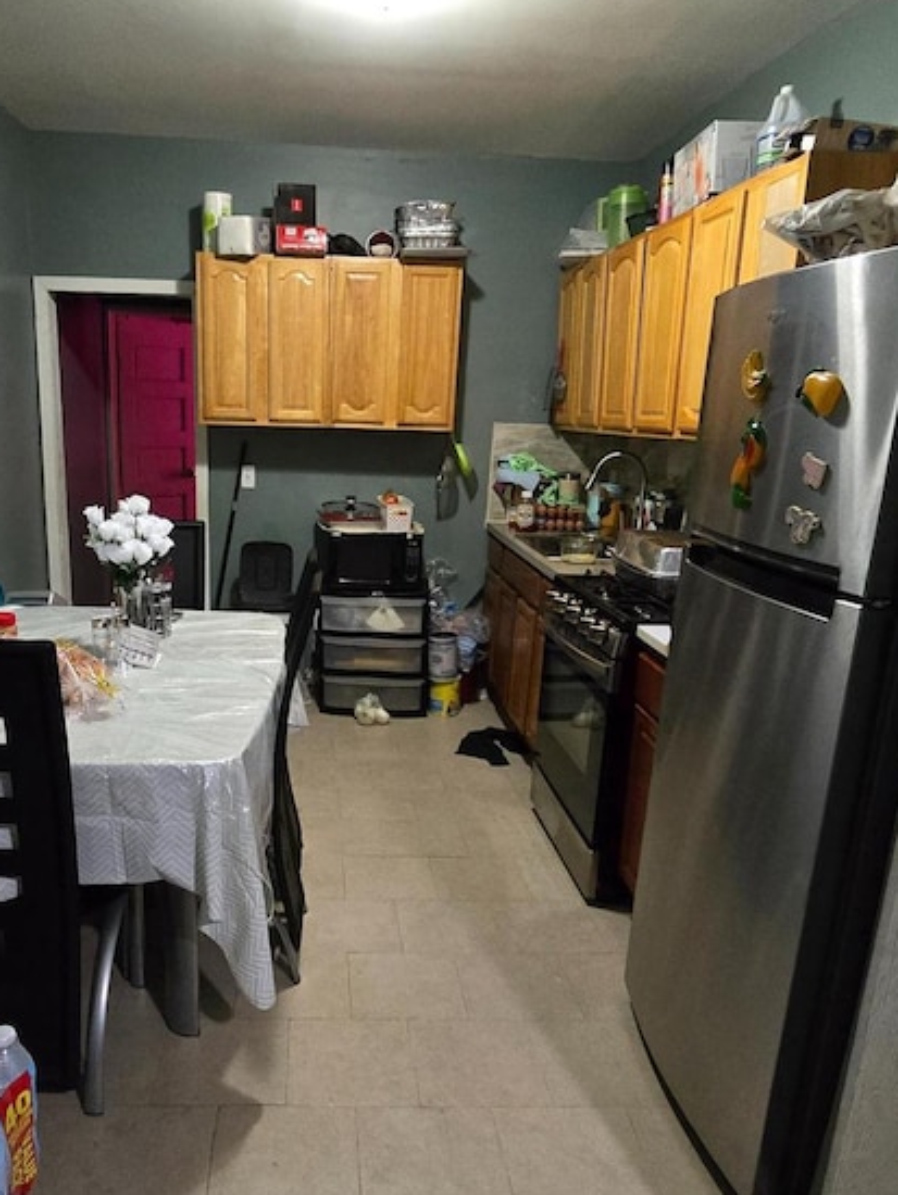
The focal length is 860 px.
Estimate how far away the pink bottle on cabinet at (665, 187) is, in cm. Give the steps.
Edge pixels: (667, 162), (665, 223)
True span: about 21.8 cm
Span in the image = sqrt((667 - 665)^2 + (223 - 162)^2) = 61 px
Depth = focal length * true span / span in the image = 860 * 21.8 / 61 = 307.3 cm
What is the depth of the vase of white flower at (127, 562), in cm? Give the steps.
Edge pixels: (133, 494), (133, 624)
True span: about 36.2 cm
Span in the image = 624 - 494 = 130 px
Depth = focal length * true span / span in the image = 860 * 36.2 / 130 = 239.5 cm
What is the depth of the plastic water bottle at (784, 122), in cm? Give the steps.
Edge pixels: (794, 89), (757, 171)
True span: about 25.0 cm
Span in the image = sqrt((794 - 757)^2 + (171 - 89)^2) = 90 px
Depth = focal length * true span / span in the image = 860 * 25.0 / 90 = 238.9 cm
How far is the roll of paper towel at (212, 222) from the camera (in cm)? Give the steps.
Edge pixels: (218, 190), (212, 252)
True span: about 27.4 cm
Span in the image = sqrt((218 - 212)^2 + (252 - 190)^2) = 62 px
Depth = focal length * true span / span in the image = 860 * 27.4 / 62 = 380.1 cm
